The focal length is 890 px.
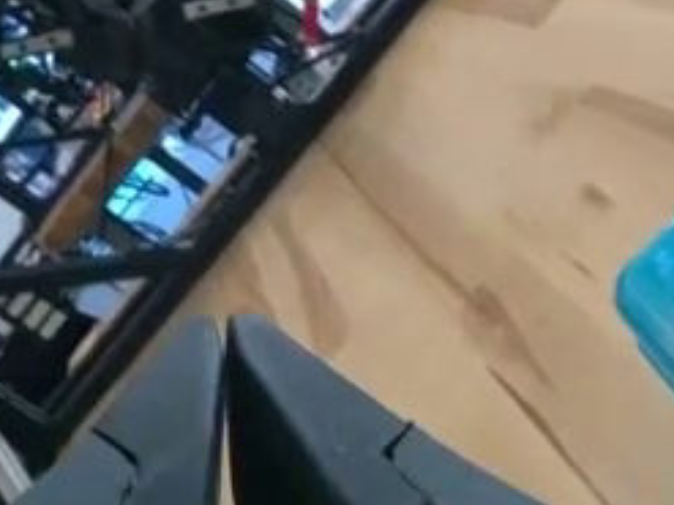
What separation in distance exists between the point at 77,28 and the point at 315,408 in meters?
0.513

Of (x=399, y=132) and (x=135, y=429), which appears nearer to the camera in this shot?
(x=135, y=429)

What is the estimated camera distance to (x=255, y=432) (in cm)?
8.9

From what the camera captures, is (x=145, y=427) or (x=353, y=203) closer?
(x=145, y=427)

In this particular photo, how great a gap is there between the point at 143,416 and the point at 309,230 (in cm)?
56.5

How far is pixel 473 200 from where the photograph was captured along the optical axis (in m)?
0.492

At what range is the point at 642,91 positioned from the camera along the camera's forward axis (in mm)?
434

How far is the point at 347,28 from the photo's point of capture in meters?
0.759

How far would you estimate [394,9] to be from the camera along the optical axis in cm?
73.6

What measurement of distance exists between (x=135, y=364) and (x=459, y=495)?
0.718m

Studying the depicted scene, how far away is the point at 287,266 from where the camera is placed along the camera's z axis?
634 mm

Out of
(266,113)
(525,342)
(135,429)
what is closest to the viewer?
(135,429)

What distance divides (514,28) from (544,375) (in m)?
0.281

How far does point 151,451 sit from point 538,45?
0.505m

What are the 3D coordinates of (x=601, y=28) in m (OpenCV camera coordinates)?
(0.135, -0.118, 0.496)

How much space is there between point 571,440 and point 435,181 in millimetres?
228

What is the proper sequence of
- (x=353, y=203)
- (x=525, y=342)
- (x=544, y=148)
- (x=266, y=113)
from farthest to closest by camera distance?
(x=266, y=113) → (x=353, y=203) → (x=544, y=148) → (x=525, y=342)

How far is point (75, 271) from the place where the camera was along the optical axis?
788 millimetres

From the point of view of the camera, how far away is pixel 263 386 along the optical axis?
0.087 meters

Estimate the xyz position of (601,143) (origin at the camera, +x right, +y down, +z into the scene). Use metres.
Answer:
(0.117, -0.050, 0.433)

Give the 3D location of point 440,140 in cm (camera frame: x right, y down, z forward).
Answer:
(6.1, -6.9, 56.8)

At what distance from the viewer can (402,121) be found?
0.631 meters
